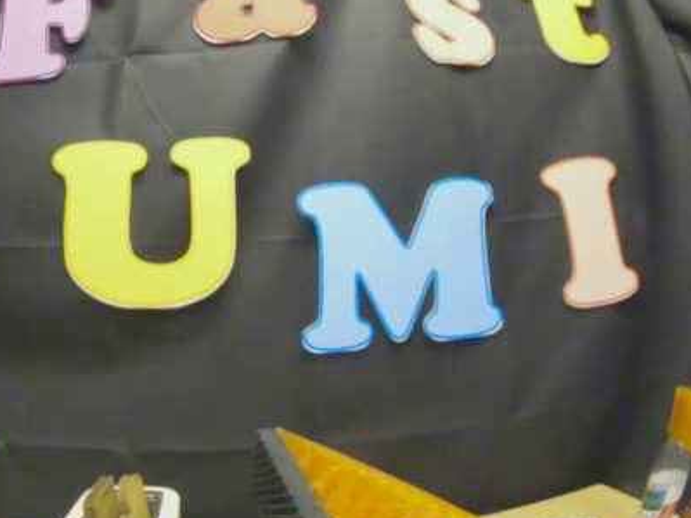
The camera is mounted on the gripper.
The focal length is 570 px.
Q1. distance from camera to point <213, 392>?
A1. about 887 millimeters

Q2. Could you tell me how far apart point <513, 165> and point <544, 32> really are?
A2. about 343 millimeters

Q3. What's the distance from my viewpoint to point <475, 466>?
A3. about 865 millimeters

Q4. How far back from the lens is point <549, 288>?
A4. about 908 millimeters

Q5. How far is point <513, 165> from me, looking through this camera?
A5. about 954 millimeters

